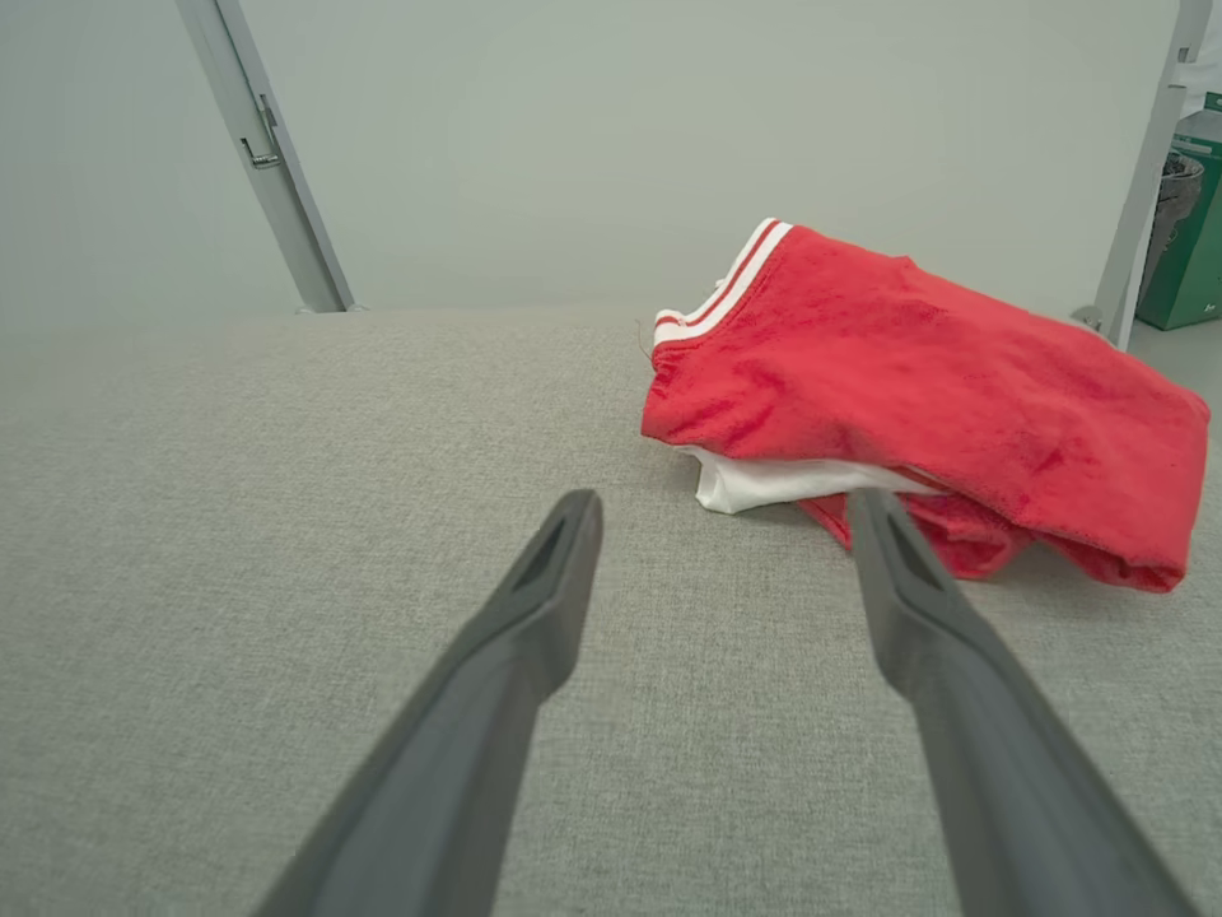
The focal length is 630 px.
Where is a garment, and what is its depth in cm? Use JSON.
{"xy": [943, 395], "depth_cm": 21.7}
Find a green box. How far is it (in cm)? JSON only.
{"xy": [1218, 210], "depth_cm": 120.5}
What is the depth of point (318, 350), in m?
0.403
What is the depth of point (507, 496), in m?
0.268
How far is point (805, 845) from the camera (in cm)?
16.8
